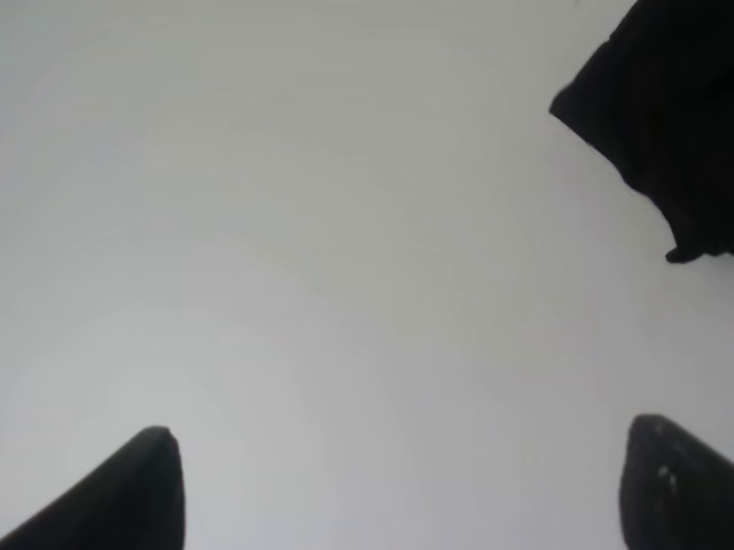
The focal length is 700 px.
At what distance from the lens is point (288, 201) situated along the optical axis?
46.1 cm

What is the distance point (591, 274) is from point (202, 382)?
25.0 centimetres

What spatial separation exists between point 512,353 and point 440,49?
7.97 inches

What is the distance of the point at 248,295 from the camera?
0.454m

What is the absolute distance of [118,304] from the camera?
47.0 centimetres

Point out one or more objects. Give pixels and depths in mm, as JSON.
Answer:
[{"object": "garment", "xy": [665, 127], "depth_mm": 366}]

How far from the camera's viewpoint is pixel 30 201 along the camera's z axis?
19.68 inches

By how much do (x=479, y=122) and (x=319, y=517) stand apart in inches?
10.33

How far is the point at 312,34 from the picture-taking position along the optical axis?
47.9cm

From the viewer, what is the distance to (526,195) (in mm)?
430

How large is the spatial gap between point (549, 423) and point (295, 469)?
0.503 feet

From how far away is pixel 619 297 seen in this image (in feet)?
1.340

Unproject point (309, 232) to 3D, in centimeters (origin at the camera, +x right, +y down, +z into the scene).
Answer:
(-3.7, -2.6, 45.4)

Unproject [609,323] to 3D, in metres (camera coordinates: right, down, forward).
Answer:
(0.141, 0.030, 0.407)

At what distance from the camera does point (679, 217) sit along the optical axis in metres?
0.366
